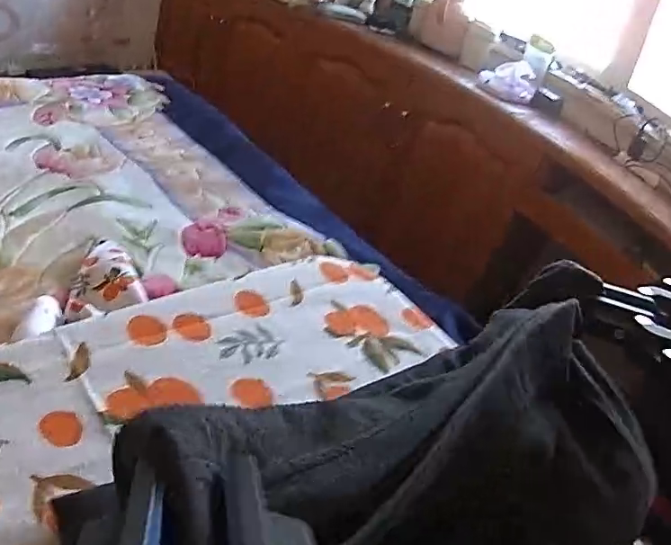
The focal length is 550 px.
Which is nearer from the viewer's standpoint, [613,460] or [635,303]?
[613,460]

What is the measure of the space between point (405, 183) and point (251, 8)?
76.4 centimetres

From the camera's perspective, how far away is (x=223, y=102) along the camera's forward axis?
1.81 m

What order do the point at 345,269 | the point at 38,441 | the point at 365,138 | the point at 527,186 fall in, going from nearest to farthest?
1. the point at 38,441
2. the point at 345,269
3. the point at 527,186
4. the point at 365,138

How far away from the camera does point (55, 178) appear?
810mm

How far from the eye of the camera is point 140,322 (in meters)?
0.27

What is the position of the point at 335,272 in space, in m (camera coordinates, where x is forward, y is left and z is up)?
(0.372, 0.000, 0.000)

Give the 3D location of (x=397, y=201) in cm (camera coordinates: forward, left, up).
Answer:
(146.7, -16.6, 18.6)

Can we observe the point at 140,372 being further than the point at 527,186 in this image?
No

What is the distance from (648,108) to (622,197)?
1.781ft

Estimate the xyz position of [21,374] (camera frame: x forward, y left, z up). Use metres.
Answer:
(0.218, 0.140, -0.044)

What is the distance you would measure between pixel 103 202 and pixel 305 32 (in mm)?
985

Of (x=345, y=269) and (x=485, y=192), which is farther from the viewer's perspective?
(x=485, y=192)

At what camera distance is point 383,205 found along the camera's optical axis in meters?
1.49

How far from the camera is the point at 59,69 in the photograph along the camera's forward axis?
1666 mm

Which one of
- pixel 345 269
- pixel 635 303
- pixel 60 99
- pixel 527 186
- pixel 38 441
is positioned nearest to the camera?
pixel 38 441

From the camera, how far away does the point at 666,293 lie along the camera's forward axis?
0.25 m

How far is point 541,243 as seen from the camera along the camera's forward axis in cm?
141.9

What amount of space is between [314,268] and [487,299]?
1.17 metres

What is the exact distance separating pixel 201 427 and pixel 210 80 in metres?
1.90

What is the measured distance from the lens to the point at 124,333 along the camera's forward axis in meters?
0.26

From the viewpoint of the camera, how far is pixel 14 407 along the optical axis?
0.672ft

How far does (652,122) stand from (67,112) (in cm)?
149.8
